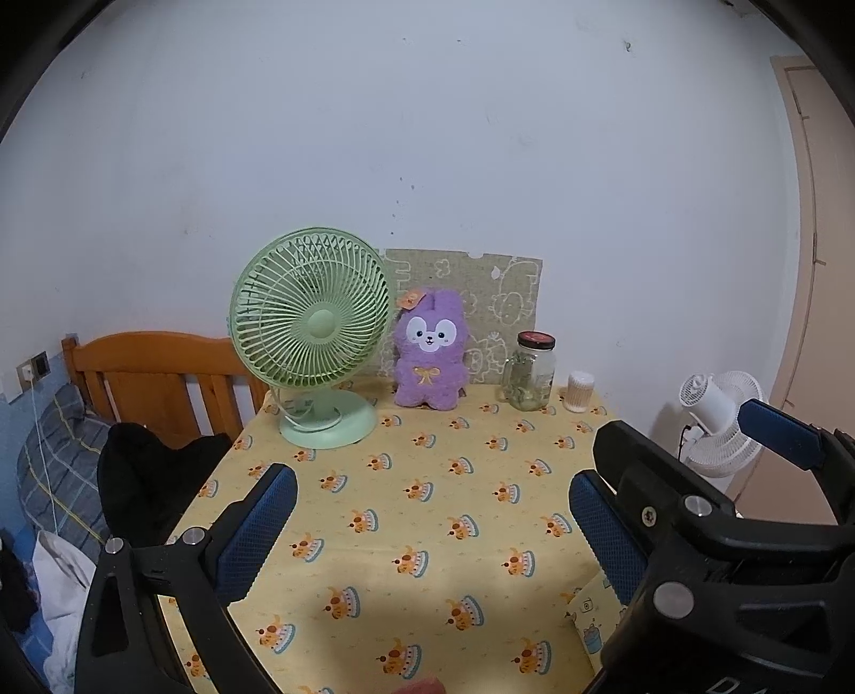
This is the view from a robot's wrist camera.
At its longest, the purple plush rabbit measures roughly 222 mm.
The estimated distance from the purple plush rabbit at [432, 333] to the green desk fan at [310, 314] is 267 mm.
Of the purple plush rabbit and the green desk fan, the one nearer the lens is the green desk fan.
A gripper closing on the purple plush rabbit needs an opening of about 119 mm.
